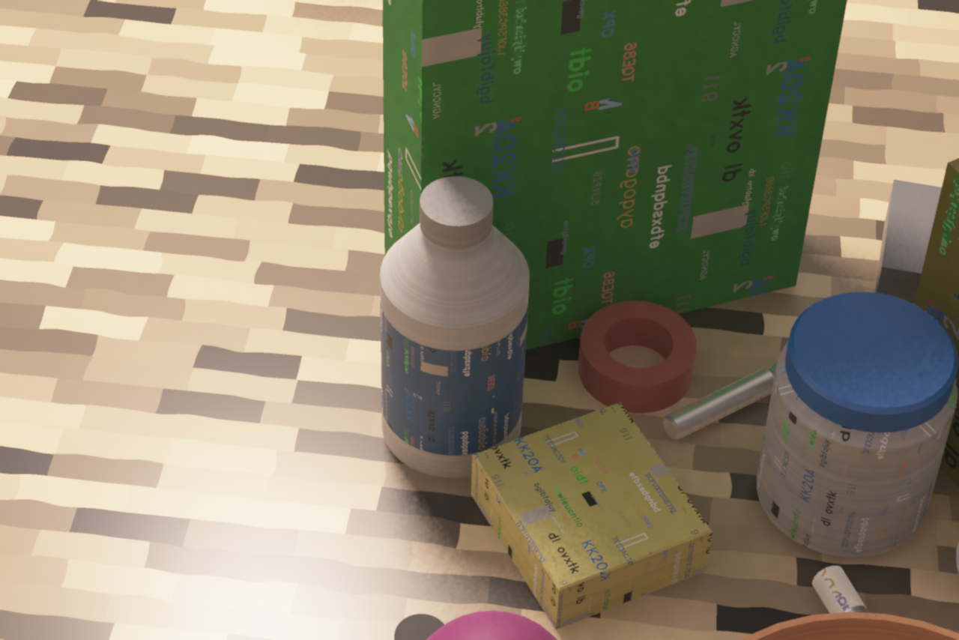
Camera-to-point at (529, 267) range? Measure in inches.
approximately 39.1 in
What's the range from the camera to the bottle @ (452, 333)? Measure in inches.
approximately 35.9 in
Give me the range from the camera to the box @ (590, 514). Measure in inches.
approximately 36.6 in
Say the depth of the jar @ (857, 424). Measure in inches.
approximately 35.0 in
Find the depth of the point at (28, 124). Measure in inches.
approximately 44.8 in
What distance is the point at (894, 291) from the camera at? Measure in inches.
approximately 41.2 in
